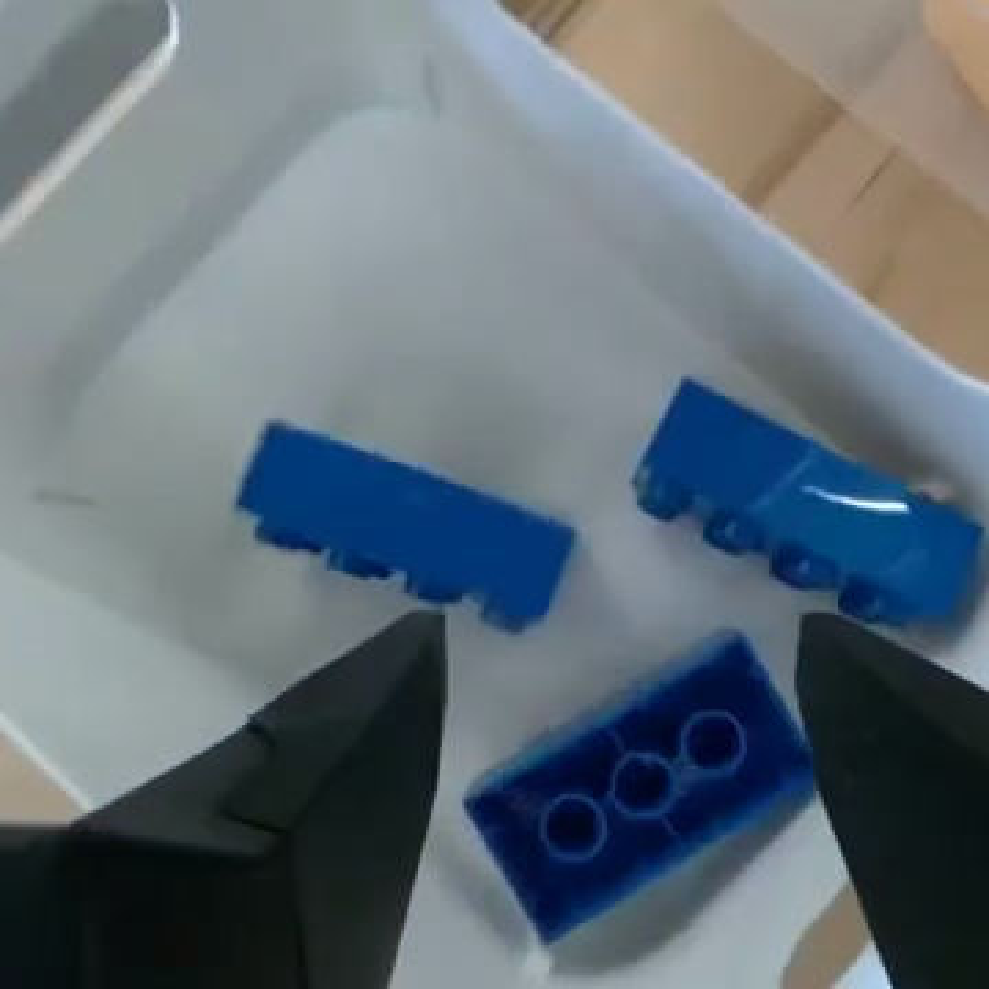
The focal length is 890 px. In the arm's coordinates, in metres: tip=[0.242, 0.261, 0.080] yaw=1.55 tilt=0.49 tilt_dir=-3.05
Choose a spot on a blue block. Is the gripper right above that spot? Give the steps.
Blue block: at (679, 759)
Where the gripper would land: (626, 643)
Gap right in the image ≈ 0.009 m
Gap up in the image ≈ -0.021 m
Image right, in the arm's axes = (cos(yaw), sin(yaw)) = (cos(1.55), sin(1.55)) = (0.021, 1.000)
Image up, in the arm's axes = (-sin(yaw), cos(yaw)) = (-1.000, 0.021)
Move = gap right · image right + gap up · image up = 0.009 · (0.021, 1.000) + (-0.021) · (-1.000, 0.021) = (0.021, 0.009) m
Goal = tip + move = (0.242, 0.261) + (0.021, 0.009) = (0.263, 0.270) m
Distance to move = √(0.021² + 0.009²) = 0.023 m
Lined up (within 0.02 m)? 0.023 ≥ 0.02, so no
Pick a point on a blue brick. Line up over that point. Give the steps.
Blue brick: at (864, 539)
Where the gripper would land: (626, 643)
Gap right in the image ≈ 0.044 m
Gap up in the image ≈ 0.020 m
Image right, in the arm's axes = (cos(yaw), sin(yaw)) = (cos(1.55), sin(1.55)) = (0.021, 1.000)
Image up, in the arm's axes = (-sin(yaw), cos(yaw)) = (-1.000, 0.021)
Move = gap right · image right + gap up · image up = 0.044 · (0.021, 1.000) + 0.020 · (-1.000, 0.021) = (-0.019, 0.044) m
Goal = tip + move = (0.242, 0.261) + (-0.019, 0.044) = (0.223, 0.305) m
Distance to move = √((-0.019)² + 0.044²) = 0.048 m
Lined up to begin with (within 0.02 m)? 0.048 ≥ 0.02, so no
